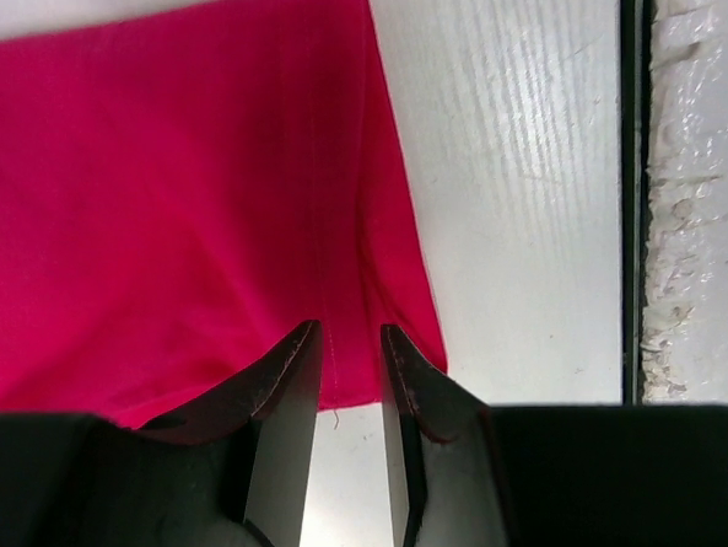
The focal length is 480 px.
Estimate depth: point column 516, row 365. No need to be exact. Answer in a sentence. From the lens, point column 516, row 365 is about 0.20 metres away.
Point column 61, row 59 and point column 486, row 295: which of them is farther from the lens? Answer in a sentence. Ranking point column 61, row 59 and point column 486, row 295 by depth, the farther comes out as point column 486, row 295.
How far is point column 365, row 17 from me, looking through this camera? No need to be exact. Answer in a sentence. In camera coordinates, point column 365, row 17 has a depth of 0.13 metres.
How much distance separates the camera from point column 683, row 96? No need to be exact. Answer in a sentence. Point column 683, row 96 sits 0.14 metres from the camera.
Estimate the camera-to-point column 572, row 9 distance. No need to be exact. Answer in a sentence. The camera sees point column 572, row 9 at a depth of 0.13 metres.
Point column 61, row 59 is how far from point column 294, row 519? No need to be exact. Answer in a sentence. The straight-line distance between point column 294, row 519 and point column 61, row 59 is 0.14 metres.
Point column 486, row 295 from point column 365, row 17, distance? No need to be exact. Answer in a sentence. Point column 486, row 295 and point column 365, row 17 are 0.10 metres apart.
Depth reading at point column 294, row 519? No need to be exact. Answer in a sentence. The camera sees point column 294, row 519 at a depth of 0.11 metres.
